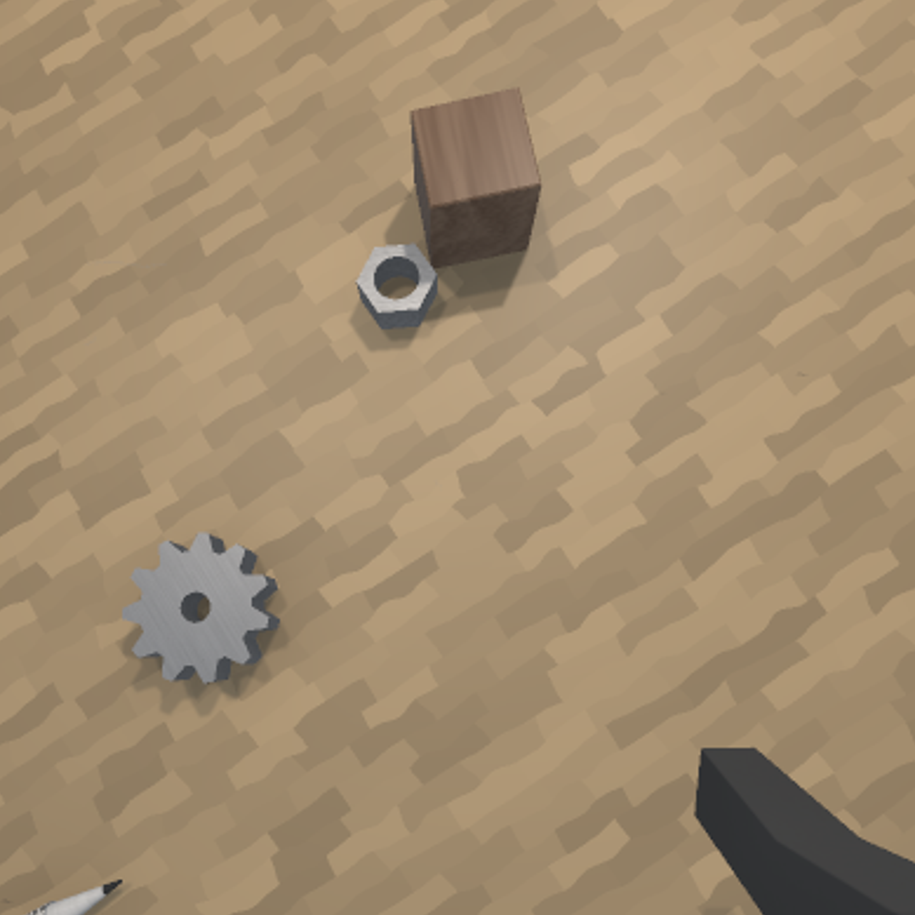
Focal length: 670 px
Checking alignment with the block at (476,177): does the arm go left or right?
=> Right, that's it.
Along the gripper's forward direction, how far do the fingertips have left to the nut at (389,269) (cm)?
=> Close to 18.5 centimeters.
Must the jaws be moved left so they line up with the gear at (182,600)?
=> yes
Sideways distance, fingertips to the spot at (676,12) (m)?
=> Best guess: 0.121 meters right.
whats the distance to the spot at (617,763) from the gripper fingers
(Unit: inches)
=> Approximately 6.3 inches.
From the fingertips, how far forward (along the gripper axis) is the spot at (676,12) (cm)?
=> Roughly 22.6 centimeters.
